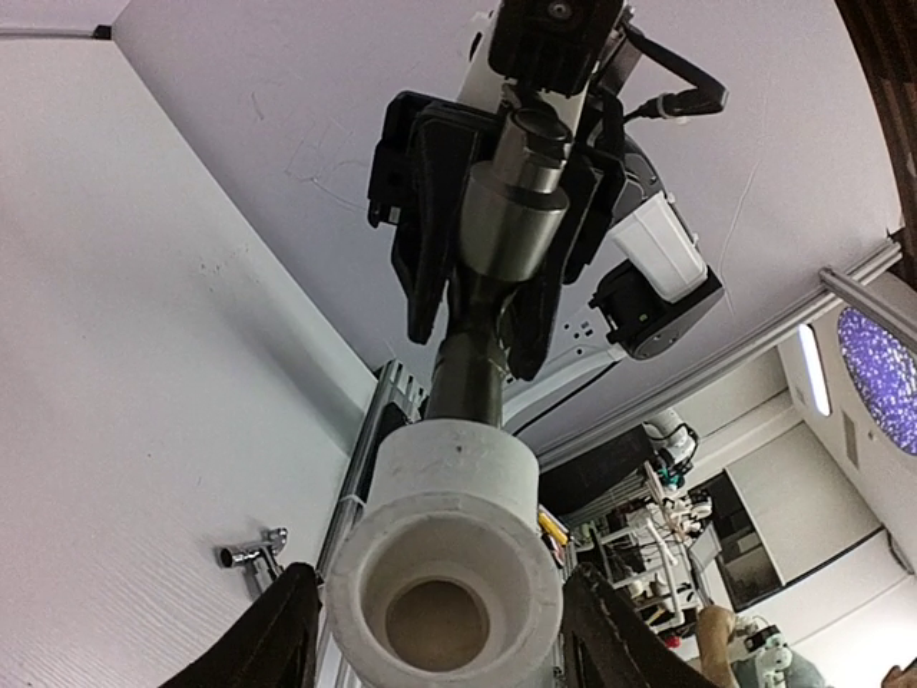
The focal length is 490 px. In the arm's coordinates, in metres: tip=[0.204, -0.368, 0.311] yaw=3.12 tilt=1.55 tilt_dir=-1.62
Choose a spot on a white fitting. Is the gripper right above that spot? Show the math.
White fitting: pixel (444, 588)
Going straight down, the gripper lands at: (47, 678)
Offset right in the picture ≈ -0.004 m
Offset up in the picture ≈ -0.005 m (measured parallel to the ground, though from here the point appears above the landing spot)
Picture right, in the arm's axes = (cos(yaw), sin(yaw)) = (cos(3.12), sin(3.12)) = (-1.000, 0.022)
Picture up, in the arm's axes = (-sin(yaw), cos(yaw)) = (-0.022, -1.000)
Move = offset right · picture right + offset up · picture up = -0.004 · (-1.000, 0.022) + (-0.005) · (-0.022, -1.000) = (0.004, 0.005) m
Goal = tip + move = (0.204, -0.368) + (0.004, 0.005) = (0.208, -0.363) m
Length of the move = √(0.004² + 0.005²) = 0.006 m
Lined up (within 0.02 m)? 0.006 < 0.02, so yes
